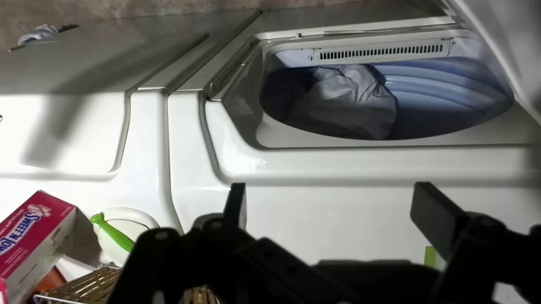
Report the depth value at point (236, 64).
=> Point (236, 64) lies at roughly 0.645 meters from the camera.
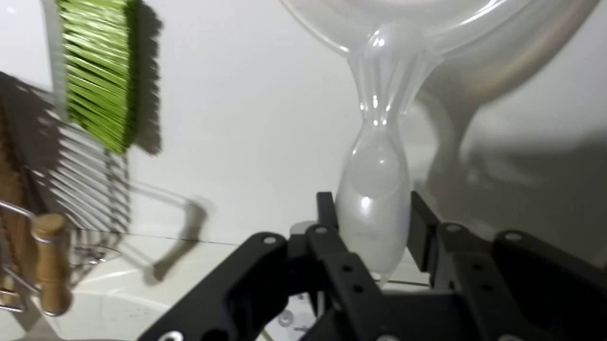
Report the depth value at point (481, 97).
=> Point (481, 97) lies at roughly 0.288 meters from the camera.
